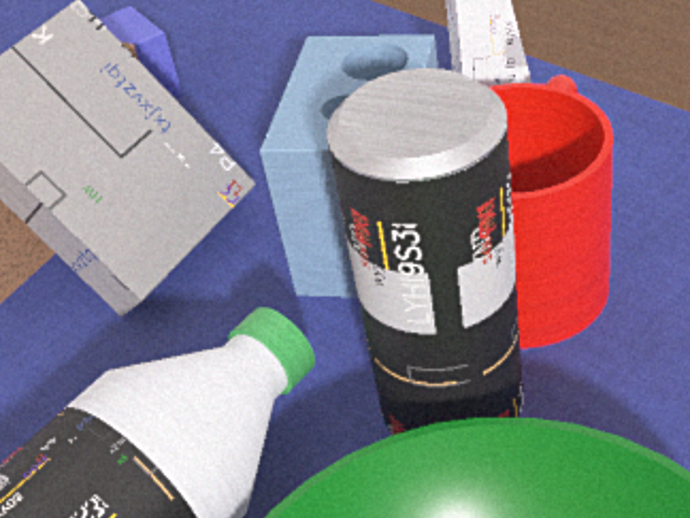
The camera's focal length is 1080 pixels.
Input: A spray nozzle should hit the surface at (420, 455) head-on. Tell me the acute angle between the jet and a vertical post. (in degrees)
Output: 67 degrees
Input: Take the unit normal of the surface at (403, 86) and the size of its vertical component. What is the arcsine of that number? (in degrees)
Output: 90 degrees
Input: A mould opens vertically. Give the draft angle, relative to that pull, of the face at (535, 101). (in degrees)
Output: 0 degrees
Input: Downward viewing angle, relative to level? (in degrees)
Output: 41 degrees
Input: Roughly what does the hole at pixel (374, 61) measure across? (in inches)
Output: 1.1 inches
